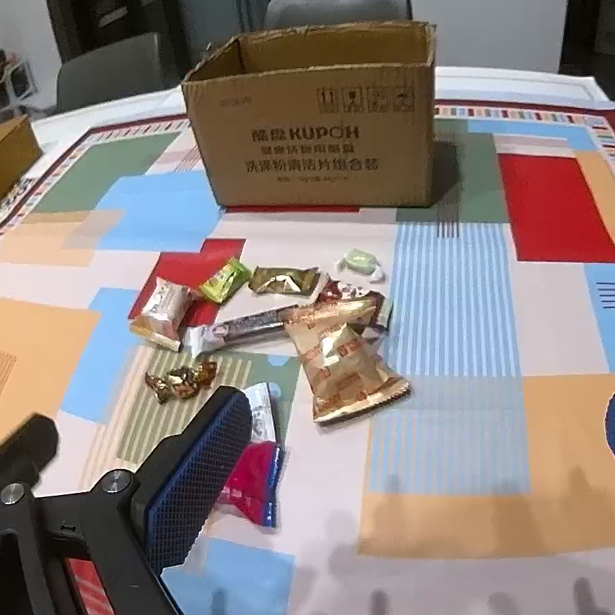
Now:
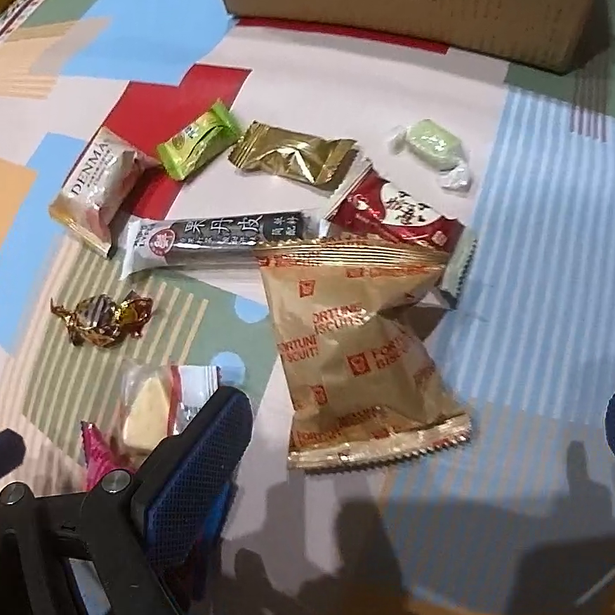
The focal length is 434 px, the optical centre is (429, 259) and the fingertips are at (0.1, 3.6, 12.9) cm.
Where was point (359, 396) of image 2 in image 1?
[345, 368]
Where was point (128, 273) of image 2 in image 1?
[196, 355]
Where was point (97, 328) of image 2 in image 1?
[184, 383]
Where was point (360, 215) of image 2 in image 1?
[329, 298]
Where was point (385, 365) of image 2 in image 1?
[355, 349]
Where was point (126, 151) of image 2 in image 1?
[183, 287]
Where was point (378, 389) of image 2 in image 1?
[354, 363]
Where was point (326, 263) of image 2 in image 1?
[318, 314]
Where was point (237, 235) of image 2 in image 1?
[265, 321]
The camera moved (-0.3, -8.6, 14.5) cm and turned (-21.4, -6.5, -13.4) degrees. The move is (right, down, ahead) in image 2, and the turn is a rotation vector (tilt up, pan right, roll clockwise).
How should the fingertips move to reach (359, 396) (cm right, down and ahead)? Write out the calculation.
Match in image 1: (345, 368)
Lens distortion: small
Without the rotation = (345, 368) rotated by (21.4, 6.5, 13.4) degrees = (393, 188)
Parallax in y = 188 − 396 = -208 px
Pixels from centre = 188 − 259 = -71 px
Depth = (focal length × move down − pixels from centre × move ahead) ÷ parallax = (434 × (-8.6) − (-71) × 14.5) ÷ (-208) = (-3732.4 − (-1029.5)) ÷ (-208) = -2702.9 ÷ (-208) = 13.0 cm
Right of the camera ≈ -2.2 cm
Down from the camera ≈ 4.3 cm
Offset = (right, down, depth) − fingertips = (-2.2, 4.3, 13.0) − (0.1, 3.6, 12.9) = (-2.3, 0.7, 0.1) cm
If I closed now, would that point be between the fingertips? maybe
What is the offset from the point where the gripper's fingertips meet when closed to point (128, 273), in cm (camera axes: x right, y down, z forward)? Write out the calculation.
Match in image 1: (196, 355)
Lens distortion: too large to triangulate
Depth by eye ≈ 16.3 cm
Right of the camera ≈ -13.7 cm
Down from the camera ≈ 0.6 cm
Offset = (right, down, depth) − fingertips = (-13.7, 0.6, 16.3) − (0.1, 3.6, 12.9) = (-13.8, -3.0, 3.4) cm
If I closed now, would that point be between the fingertips? no
